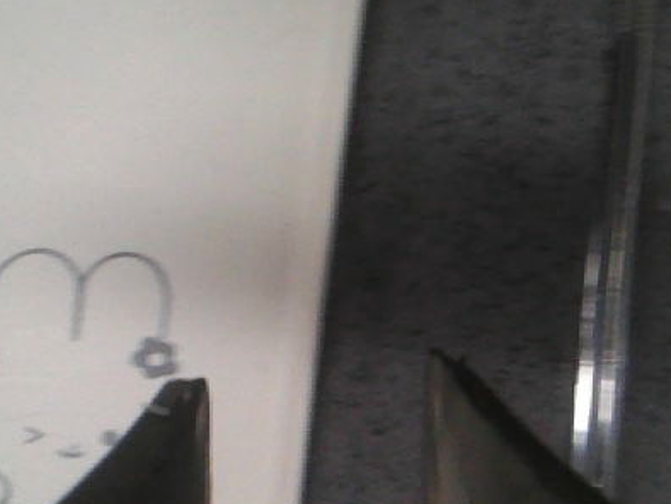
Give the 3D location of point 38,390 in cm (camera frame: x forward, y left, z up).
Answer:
(22.0, 7.8, -3.6)

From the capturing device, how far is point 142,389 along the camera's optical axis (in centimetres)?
22.2

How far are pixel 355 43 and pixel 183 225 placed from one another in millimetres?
66

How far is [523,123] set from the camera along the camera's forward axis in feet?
0.741

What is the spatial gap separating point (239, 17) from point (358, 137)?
44mm

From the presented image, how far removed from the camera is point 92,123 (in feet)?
0.698

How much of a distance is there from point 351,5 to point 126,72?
0.197ft

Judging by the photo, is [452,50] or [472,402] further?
[452,50]

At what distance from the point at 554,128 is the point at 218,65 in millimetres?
91

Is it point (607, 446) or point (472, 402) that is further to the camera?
point (607, 446)

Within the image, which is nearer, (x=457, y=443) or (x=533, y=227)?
(x=457, y=443)

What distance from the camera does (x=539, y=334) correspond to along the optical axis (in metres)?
0.233

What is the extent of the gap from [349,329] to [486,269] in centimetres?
4.0

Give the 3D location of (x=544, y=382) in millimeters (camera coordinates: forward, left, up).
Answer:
(235, -57, -36)

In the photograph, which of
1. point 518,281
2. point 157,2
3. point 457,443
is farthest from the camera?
point 518,281

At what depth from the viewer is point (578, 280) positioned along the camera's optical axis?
233 millimetres

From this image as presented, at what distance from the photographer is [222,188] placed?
0.715ft

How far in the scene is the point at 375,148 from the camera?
0.223m

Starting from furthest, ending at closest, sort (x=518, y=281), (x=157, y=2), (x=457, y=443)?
(x=518, y=281)
(x=157, y=2)
(x=457, y=443)

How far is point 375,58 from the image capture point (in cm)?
22.0

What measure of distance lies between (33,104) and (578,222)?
147mm

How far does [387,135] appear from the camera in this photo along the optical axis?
222mm

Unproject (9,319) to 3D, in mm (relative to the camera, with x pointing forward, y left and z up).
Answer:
(217, 85, -17)
